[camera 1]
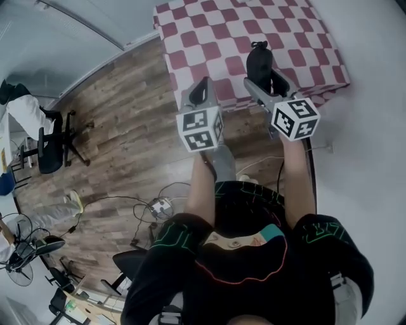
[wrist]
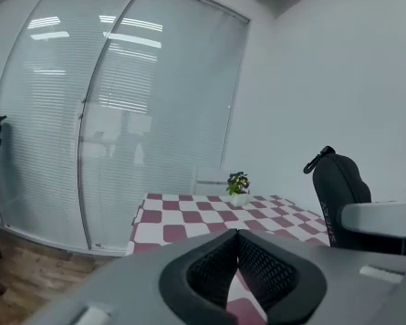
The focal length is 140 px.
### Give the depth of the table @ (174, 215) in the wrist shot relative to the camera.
45.6 centimeters

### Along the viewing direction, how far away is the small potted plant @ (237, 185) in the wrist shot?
56.2 centimeters

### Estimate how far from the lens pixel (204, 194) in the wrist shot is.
105.6 centimeters

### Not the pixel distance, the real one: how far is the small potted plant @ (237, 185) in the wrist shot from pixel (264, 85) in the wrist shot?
94.2 centimeters

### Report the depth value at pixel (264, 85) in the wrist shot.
99.4 centimeters

